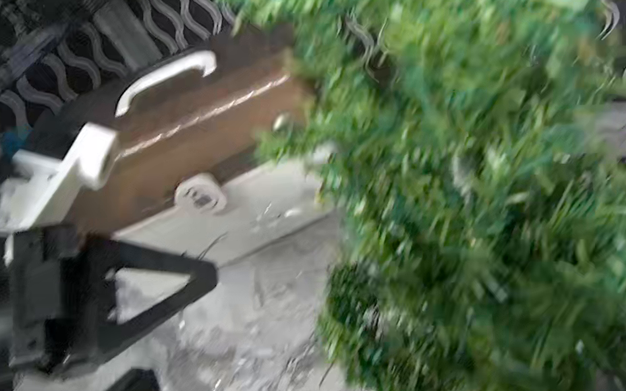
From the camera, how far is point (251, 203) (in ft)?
1.993

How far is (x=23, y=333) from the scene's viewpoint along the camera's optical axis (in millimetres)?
262

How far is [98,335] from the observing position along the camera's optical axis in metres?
0.286

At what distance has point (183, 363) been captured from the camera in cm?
58.9

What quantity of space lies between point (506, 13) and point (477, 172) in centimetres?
7.2

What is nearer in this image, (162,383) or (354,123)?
(354,123)

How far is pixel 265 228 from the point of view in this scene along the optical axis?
643 millimetres

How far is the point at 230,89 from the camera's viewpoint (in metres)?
0.517

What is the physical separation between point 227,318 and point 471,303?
453 mm

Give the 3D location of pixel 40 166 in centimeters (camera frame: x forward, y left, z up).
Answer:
(31.9, 16.9, 2.0)

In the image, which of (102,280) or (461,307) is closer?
(461,307)

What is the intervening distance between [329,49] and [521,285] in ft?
0.395

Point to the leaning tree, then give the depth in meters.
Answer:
(454, 135), 0.162 meters

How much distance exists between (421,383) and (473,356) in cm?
4.1

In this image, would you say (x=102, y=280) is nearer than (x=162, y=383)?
Yes

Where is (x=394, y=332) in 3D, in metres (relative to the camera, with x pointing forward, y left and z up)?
(0.227, -0.042, -0.062)

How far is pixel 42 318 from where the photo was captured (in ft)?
0.867

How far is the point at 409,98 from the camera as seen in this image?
158mm
